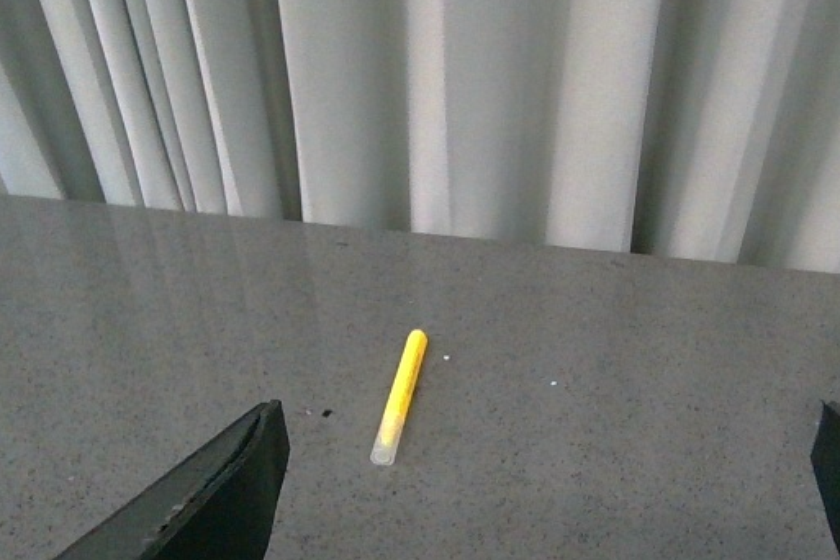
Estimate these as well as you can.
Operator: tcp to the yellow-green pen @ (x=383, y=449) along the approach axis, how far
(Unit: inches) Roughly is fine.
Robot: Around 9 in.
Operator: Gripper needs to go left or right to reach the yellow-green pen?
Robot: Left.
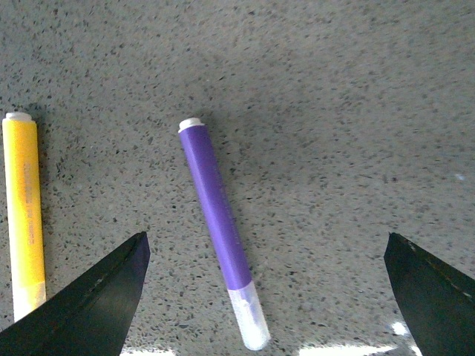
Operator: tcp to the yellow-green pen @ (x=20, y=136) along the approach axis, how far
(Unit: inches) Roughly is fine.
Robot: Around 3 in.
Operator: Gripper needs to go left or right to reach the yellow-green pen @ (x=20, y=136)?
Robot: Left.
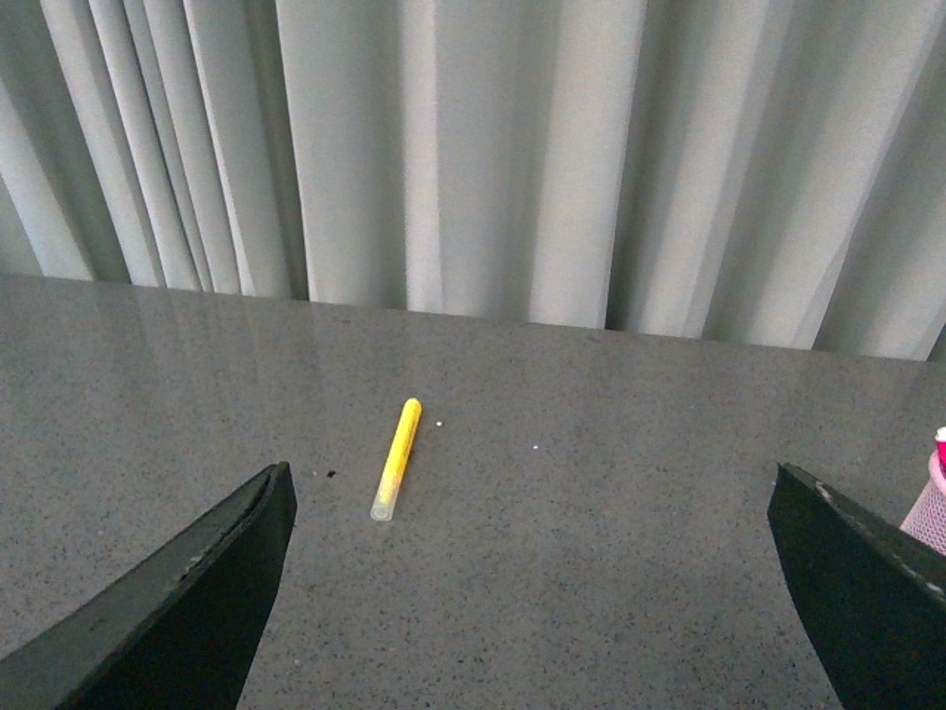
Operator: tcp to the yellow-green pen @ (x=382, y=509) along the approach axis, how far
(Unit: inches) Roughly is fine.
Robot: Around 9 in.
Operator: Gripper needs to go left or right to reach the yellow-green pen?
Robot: Left.
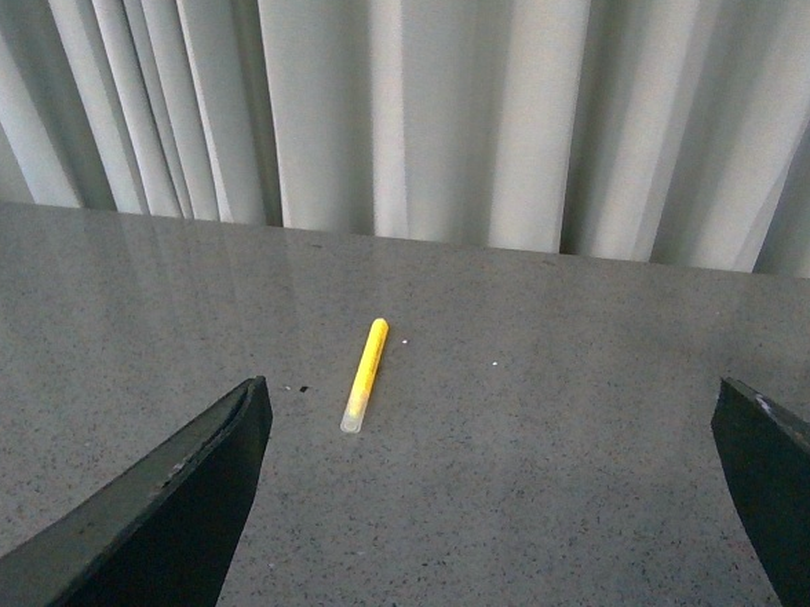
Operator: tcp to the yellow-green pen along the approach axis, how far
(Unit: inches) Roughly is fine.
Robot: Around 11 in.
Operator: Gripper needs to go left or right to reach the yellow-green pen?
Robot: Left.
